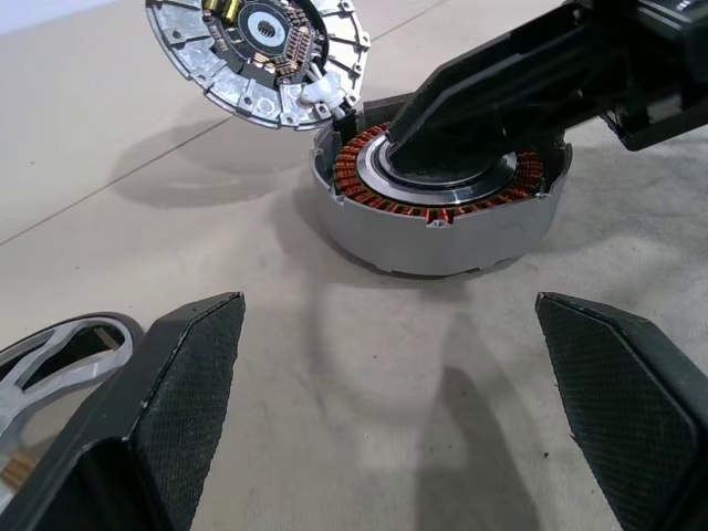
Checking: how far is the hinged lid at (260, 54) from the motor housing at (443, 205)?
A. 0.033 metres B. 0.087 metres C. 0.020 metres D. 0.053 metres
B. 0.087 metres
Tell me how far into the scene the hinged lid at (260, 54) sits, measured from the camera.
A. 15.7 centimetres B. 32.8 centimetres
A. 15.7 centimetres
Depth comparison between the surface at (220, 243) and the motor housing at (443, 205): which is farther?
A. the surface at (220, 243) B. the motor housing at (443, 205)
A. the surface at (220, 243)
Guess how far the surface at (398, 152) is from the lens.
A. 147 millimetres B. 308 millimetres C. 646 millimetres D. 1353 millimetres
A. 147 millimetres
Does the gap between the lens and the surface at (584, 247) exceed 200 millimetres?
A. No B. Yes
A. No
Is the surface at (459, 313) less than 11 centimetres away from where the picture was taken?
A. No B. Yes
A. No
